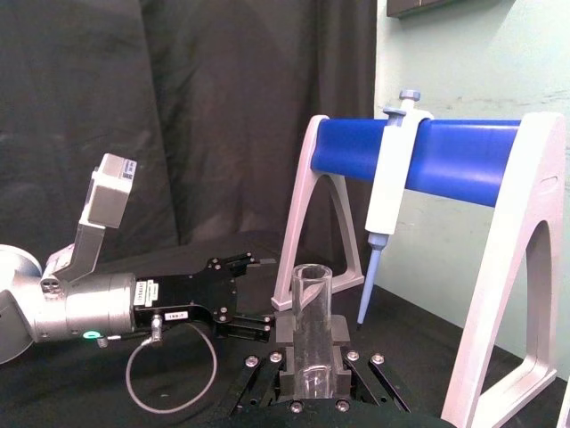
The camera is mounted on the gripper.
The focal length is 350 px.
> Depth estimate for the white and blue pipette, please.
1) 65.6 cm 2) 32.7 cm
2) 32.7 cm
